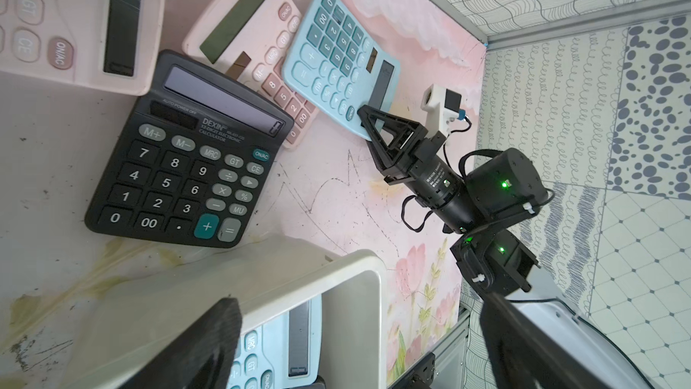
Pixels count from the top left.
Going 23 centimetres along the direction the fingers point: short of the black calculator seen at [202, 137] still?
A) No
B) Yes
A)

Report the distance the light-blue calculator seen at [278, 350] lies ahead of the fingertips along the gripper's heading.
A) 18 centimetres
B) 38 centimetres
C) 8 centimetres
C)

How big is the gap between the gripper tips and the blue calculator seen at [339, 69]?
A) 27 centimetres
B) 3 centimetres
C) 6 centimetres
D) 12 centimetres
A)

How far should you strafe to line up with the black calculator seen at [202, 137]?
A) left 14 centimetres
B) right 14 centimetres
A)

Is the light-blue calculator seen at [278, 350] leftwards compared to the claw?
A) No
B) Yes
B)

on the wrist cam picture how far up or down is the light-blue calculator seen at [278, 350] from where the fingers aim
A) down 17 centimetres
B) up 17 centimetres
A)

